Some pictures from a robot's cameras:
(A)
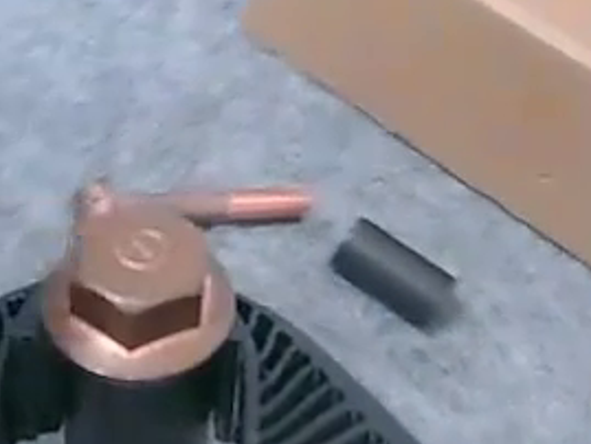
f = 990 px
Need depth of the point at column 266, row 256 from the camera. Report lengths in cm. 30.4 centimetres from the camera.
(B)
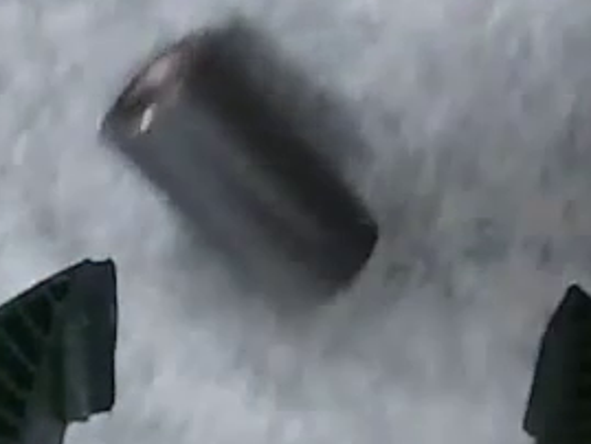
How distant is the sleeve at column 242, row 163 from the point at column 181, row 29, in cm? It comes to 2.0 centimetres.
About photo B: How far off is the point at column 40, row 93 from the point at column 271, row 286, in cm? 3.9 centimetres or so.
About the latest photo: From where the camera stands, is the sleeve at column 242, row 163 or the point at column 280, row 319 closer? The sleeve at column 242, row 163, I think.
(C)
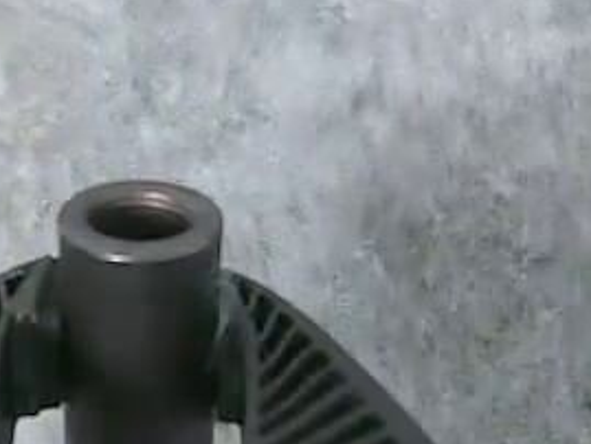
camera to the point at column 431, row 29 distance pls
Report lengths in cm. Around 24.2 centimetres.
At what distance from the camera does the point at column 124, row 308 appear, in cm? It's roughly 11.6 centimetres from the lens.
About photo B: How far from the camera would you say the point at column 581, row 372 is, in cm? Estimated at 11.4 centimetres.
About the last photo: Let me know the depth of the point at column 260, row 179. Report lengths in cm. Somewhere near 23.3 centimetres.
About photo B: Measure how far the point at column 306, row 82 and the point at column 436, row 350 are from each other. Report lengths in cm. It comes to 4.8 centimetres.
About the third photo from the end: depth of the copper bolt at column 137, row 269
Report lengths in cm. Looks like 11.4 centimetres.
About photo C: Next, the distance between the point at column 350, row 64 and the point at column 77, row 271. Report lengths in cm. My estimate is 13.7 centimetres.
